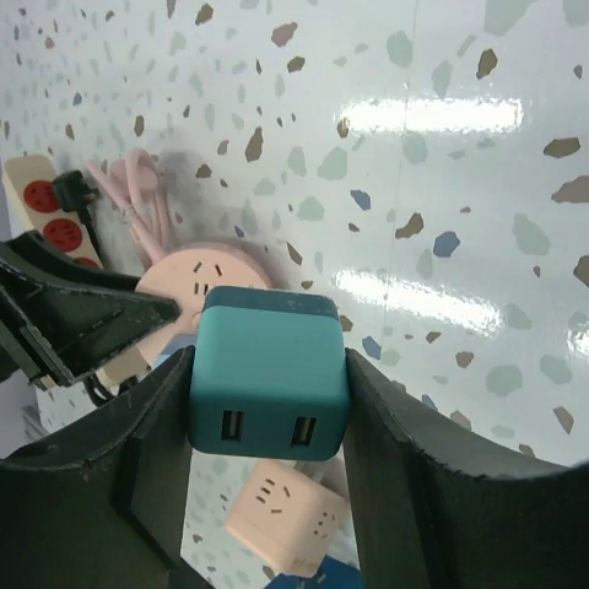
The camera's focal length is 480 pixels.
**Question:** is the teal charger less than 2 cm across
(A) No (B) Yes
**Answer:** A

**Question:** To get the teal charger over to the pink round socket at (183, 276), would it have to move closer to the camera or farther from the camera?
(A) closer (B) farther
**Answer:** B

**Question:** Moving the pink round socket toward the teal charger: up or down, as seen in the picture?
(A) down (B) up
**Answer:** A

